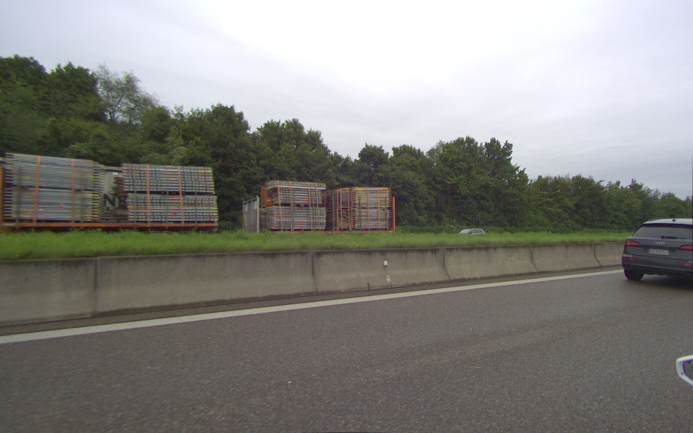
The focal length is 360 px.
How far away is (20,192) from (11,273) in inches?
357

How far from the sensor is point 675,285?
7254 millimetres

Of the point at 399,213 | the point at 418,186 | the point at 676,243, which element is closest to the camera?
the point at 676,243

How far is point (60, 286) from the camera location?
16.5 ft

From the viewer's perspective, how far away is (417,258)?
836 centimetres

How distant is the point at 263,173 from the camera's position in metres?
38.1

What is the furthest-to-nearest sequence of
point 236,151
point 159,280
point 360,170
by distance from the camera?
point 360,170
point 236,151
point 159,280

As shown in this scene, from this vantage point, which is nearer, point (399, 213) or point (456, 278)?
point (456, 278)

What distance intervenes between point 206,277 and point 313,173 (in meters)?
35.4

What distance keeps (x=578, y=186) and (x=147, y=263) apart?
81.7 meters

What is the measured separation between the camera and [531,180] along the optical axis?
71057 millimetres

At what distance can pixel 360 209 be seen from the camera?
17.6 m

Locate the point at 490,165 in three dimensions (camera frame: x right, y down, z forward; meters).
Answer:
(23.08, -8.43, 57.97)

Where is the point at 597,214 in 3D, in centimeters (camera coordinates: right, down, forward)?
(5003, -79, 7162)

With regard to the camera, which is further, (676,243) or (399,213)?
(399,213)

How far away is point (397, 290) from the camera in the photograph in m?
7.12

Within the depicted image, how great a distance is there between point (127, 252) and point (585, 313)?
735 centimetres

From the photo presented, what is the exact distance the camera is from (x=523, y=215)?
5821cm

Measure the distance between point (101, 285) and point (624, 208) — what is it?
313ft

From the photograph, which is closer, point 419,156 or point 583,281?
point 583,281

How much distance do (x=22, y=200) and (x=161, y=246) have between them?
375 inches

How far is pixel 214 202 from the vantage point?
1396 cm

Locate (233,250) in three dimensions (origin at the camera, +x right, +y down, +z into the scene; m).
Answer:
(-2.05, 0.54, 6.31)
